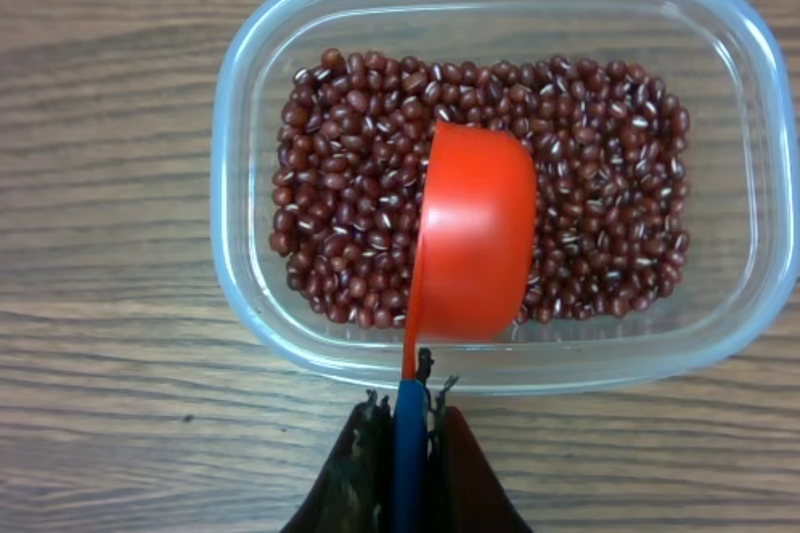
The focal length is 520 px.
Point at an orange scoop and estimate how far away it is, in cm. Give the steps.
Location: (473, 259)
Edge pixels: (462, 337), (489, 132)
Size in the image = √((489 - 462)² + (337 - 132)²) = 207 px
Physical size ≈ 5.5 cm
Distance = focal length × physical size / size in the image = 520 × 5.5 / 207 = 13.8 cm
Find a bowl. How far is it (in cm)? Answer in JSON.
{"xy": [405, 12], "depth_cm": 15.9}
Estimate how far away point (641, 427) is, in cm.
20.3
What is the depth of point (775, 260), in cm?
13.8
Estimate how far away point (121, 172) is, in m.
0.218
